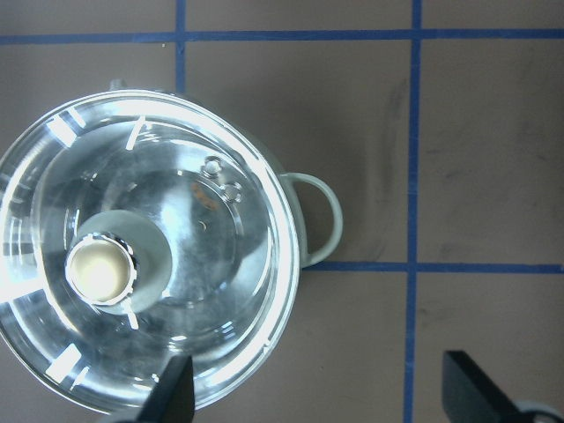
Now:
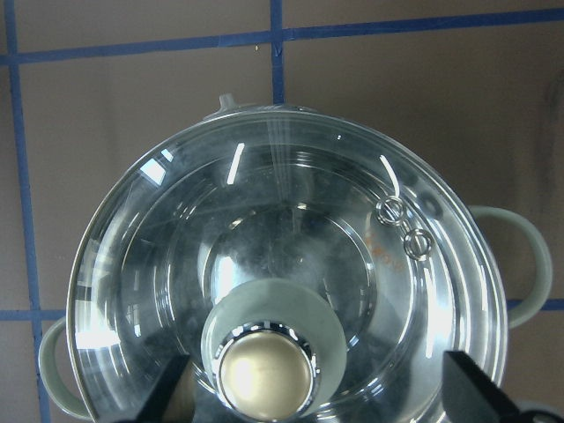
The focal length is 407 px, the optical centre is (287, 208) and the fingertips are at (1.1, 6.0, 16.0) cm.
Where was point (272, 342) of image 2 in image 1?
[110, 249]
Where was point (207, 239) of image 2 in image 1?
[108, 192]
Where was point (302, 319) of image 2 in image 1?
[139, 239]
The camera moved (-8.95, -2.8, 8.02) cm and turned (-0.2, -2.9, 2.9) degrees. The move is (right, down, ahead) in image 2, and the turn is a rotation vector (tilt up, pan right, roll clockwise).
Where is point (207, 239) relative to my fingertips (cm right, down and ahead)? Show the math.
In image 1: (108, 192)
Lens distortion: small
Corrected for the turn = (108, 192) rotated by (0.2, 2.9, -2.9) degrees = (131, 199)
Shift in x = 131 − 207 = -76 px
Pixels from centre = 131 − 287 = -156 px
Depth = (focal length × move right − pixels from centre × move ahead) / shift = (407 × (-8.95) − (-156) × 8.02) / (-76) = (-3642.65 − (-1251.12)) / (-76) = -2391.53 / (-76) = 31.5 cm
Right of the camera = (x − centre x) × depth / focal length = (207 − 287) × 31.5 / 407 = -6.2 cm
Down from the camera = (y − centre y) × depth / focal length = (239 − 208) × 31.5 / 407 = 2.4 cm
From the fingertips = (right, down, depth) − fingertips = (-6.2, 2.4, 31.5) − (1.1, 6.0, 16.0) = (-7.3, -3.6, 15.5) cm
Between the fingers? no
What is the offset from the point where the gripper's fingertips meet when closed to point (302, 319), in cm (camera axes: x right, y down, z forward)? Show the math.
In image 1: (139, 239)
Lens distortion: small
Corrected for the turn = (139, 239) rotated by (0.2, 2.9, -2.9) degrees = (164, 244)
Shift in x = 164 − 302 = -138 px
Pixels from centre = 164 − 287 = -123 px
Depth = (focal length × move right − pixels from centre × move ahead) / shift = (407 × (-8.95) − (-123) × 8.02) / (-138) = (-3642.65 − (-986.46)) / (-138) = -2656.19 / (-138) = 19.2 cm
Right of the camera = (x − centre x) × depth / focal length = (302 − 287) × 19.2 / 407 = 0.7 cm
Down from the camera = (y − centre y) × depth / focal length = (319 − 208) × 19.2 / 407 = 5.2 cm
From the fingertips = (right, down, depth) − fingertips = (0.7, 5.2, 19.2) − (1.1, 6.0, 16.0) = (-0.4, -0.8, 3.2) cm
Between the fingers? no
